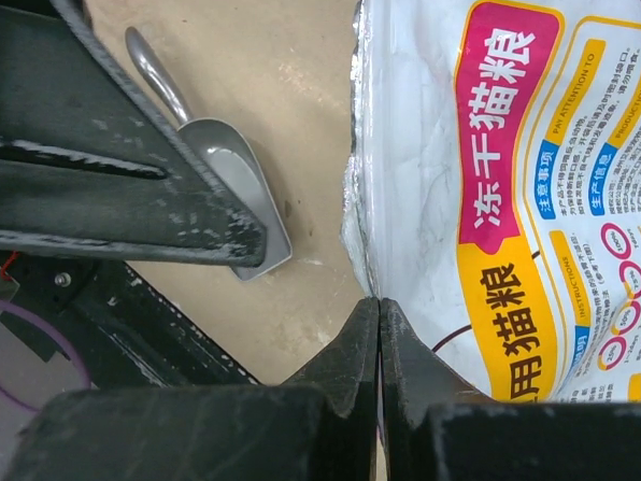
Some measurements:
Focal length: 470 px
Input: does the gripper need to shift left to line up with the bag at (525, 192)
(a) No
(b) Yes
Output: (a)
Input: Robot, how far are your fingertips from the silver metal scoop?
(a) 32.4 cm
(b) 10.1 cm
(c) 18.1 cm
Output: (a)
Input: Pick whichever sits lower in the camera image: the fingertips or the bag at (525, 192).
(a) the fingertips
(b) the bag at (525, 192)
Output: (a)
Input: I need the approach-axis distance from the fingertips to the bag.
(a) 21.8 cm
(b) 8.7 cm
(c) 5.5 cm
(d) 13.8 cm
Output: (c)
